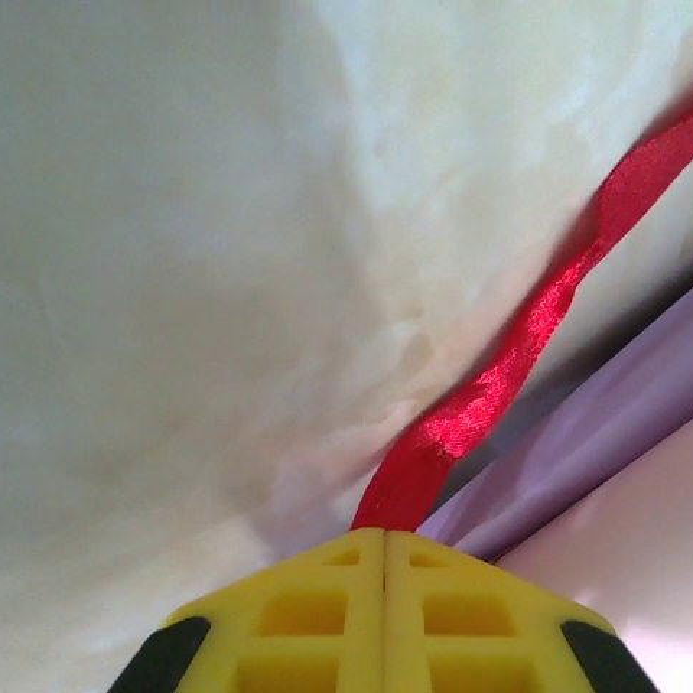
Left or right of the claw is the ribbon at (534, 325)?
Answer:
right
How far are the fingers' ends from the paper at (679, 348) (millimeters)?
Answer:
76 mm
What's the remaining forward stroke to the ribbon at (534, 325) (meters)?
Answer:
0.030 m
